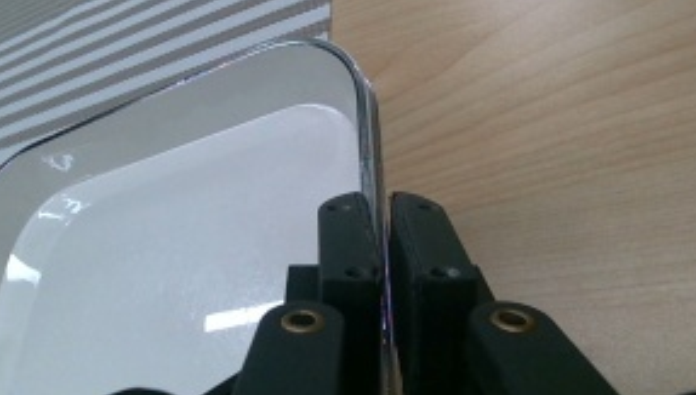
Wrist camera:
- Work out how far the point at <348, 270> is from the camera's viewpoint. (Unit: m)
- 0.077 m.
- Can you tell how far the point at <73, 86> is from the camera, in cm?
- 33.0 cm.
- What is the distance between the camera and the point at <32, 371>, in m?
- 0.174 m.
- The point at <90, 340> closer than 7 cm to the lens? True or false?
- False.
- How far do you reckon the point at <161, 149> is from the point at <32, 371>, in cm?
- 8.7 cm.
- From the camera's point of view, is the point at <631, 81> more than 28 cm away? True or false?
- False.
